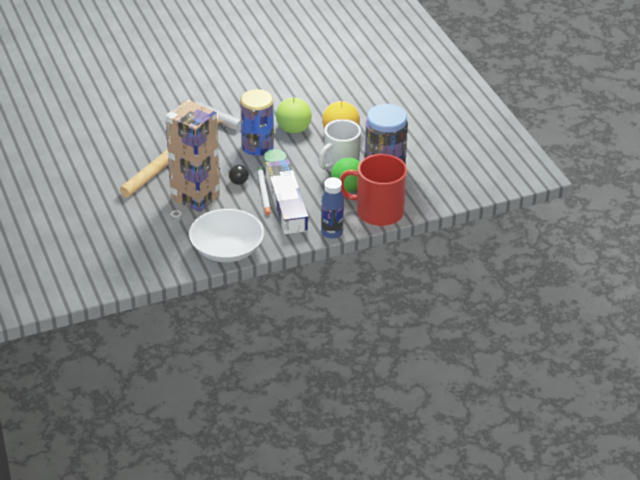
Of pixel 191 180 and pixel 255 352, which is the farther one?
pixel 255 352

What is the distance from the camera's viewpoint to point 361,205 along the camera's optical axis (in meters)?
2.916

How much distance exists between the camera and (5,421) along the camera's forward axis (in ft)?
11.930

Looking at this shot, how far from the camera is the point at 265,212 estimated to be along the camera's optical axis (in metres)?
2.936

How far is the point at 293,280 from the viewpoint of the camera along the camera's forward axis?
4026mm

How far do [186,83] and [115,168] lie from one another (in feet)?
1.048

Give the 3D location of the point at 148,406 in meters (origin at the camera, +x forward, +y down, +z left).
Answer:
(3.679, 0.398, 0.410)

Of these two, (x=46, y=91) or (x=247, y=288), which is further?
(x=247, y=288)

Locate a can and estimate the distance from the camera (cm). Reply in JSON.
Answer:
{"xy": [257, 122], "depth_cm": 302.2}

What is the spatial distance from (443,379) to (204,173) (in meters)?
1.104

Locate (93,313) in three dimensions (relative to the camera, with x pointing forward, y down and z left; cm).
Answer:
(275.2, 13.2, 40.5)

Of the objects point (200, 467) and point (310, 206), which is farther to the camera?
point (200, 467)

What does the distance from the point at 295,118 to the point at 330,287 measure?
0.985 m

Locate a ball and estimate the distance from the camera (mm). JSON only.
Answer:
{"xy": [238, 174], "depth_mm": 2985}

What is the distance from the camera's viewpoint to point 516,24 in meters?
4.975

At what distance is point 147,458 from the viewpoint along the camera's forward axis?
3.554 m

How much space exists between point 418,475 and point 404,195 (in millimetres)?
877

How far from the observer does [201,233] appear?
287.1 centimetres

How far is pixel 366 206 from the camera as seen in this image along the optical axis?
2905 millimetres
